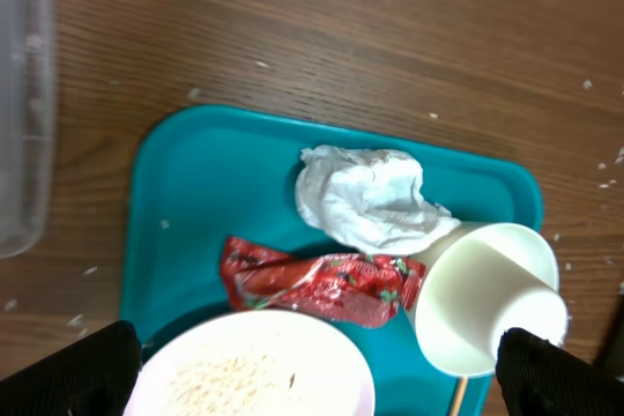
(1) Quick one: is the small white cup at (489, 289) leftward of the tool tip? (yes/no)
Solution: no
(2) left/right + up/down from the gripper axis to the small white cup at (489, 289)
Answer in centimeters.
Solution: right by 10.7 and down by 7.7
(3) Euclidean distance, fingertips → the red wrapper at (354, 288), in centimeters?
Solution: 16.8
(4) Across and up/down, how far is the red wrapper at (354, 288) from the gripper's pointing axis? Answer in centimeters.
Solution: right by 2.4 and down by 9.2
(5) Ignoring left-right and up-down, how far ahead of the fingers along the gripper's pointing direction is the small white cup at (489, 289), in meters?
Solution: 0.119
